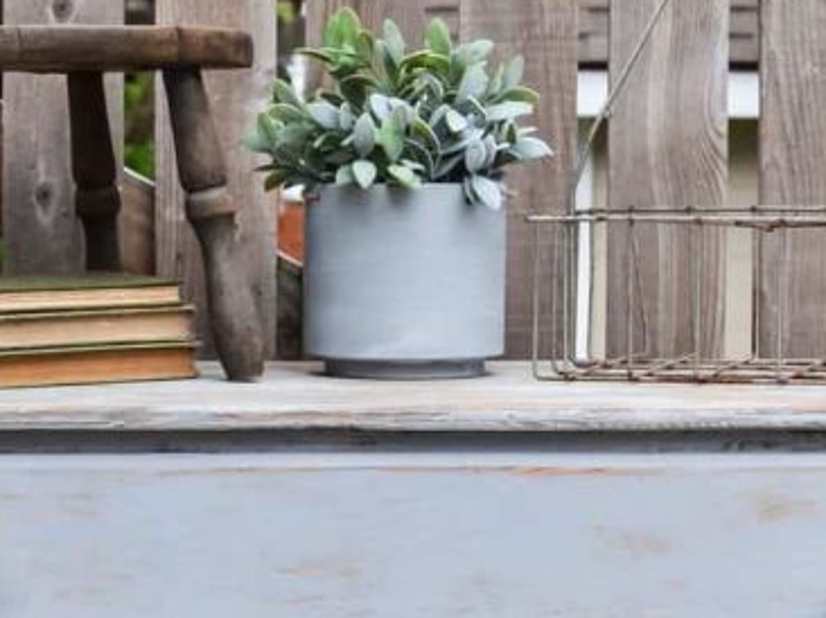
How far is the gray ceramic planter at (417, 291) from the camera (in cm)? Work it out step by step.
Edges: (304, 279), (506, 279)
True size ≈ 21.8 cm
Size in the image = 506 - 304 = 202 px
Focal length ≈ 2700 px
Depth = focal length * true size / size in the image = 2700 * 21.8 / 202 = 291.4 cm
